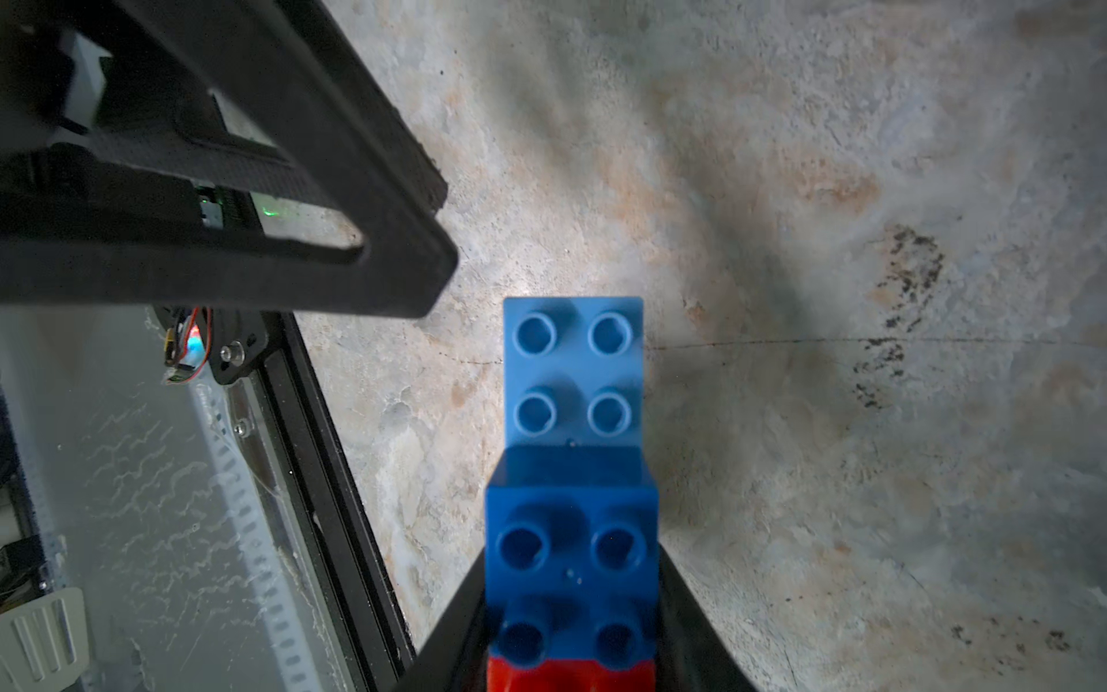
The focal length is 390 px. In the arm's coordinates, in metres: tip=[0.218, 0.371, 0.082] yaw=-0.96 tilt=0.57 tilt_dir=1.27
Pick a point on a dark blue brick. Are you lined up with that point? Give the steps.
Dark blue brick: pixel (572, 557)
Where the gripper would land: (563, 564)
Gap right in the picture: about 0.010 m
Gap up in the picture: about 0.014 m
Picture right, in the arm's axes = (cos(yaw), sin(yaw)) = (cos(-0.96), sin(-0.96)) = (0.574, -0.819)
Picture up, in the arm's axes = (-sin(yaw), cos(yaw)) = (0.819, 0.574)
Move = gap right * picture right + gap up * picture up = 0.010 * (0.574, -0.819) + 0.014 * (0.819, 0.574) = (0.017, 0.000) m
New position = tip + move = (0.218, 0.371) + (0.017, 0.000) = (0.235, 0.371) m
Distance to move = sqrt(0.017^2 + 0.000^2) = 0.017 m
Lined up (within 0.02 m)? 0.017 < 0.02, so yes
